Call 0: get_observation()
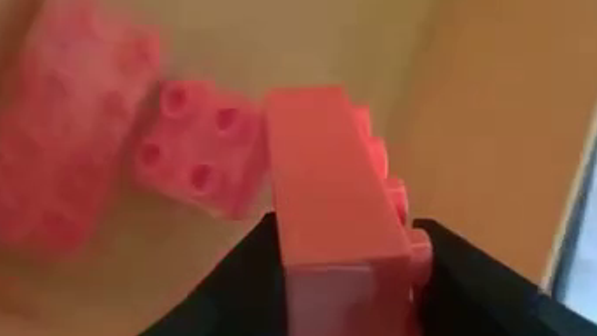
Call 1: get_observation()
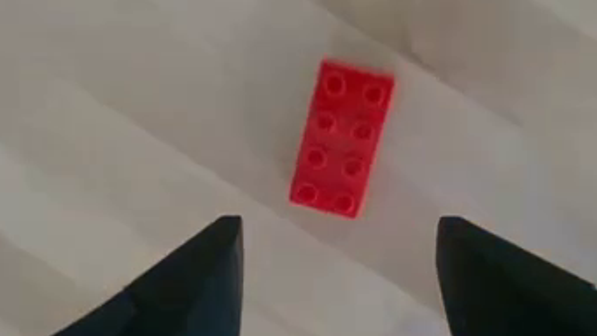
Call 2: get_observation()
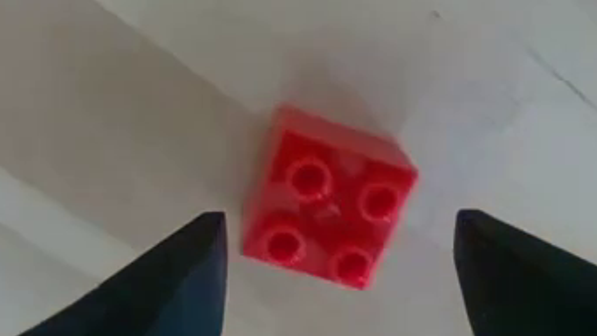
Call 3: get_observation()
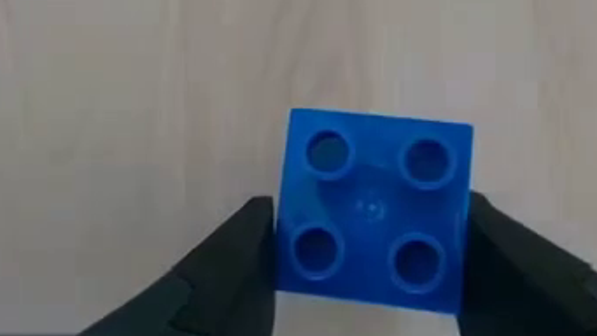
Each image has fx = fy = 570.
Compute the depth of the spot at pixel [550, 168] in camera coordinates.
~144 mm
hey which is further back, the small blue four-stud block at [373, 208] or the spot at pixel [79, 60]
The spot at pixel [79, 60]
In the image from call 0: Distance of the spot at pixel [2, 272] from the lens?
~169 mm
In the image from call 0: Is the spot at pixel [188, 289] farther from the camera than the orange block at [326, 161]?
Yes
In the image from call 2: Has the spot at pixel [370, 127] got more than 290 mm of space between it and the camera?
No
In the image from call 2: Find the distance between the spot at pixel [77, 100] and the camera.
~136 mm
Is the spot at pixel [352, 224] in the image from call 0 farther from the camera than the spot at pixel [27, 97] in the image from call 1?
No
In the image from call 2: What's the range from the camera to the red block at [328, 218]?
~127 mm
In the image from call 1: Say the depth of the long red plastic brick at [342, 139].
~249 mm
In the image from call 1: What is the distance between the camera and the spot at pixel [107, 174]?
~293 mm
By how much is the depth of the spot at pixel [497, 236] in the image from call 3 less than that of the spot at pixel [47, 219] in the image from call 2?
58 mm
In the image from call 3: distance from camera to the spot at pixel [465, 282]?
~94 mm
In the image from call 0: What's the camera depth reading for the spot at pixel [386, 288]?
~86 mm
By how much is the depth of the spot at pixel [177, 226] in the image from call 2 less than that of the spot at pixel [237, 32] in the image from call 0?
40 mm
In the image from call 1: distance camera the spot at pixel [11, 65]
~284 mm
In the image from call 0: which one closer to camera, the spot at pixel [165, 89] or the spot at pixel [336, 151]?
The spot at pixel [336, 151]
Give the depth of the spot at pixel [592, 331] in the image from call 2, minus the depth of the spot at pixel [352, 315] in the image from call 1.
-223 mm
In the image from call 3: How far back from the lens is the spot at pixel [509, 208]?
~142 mm
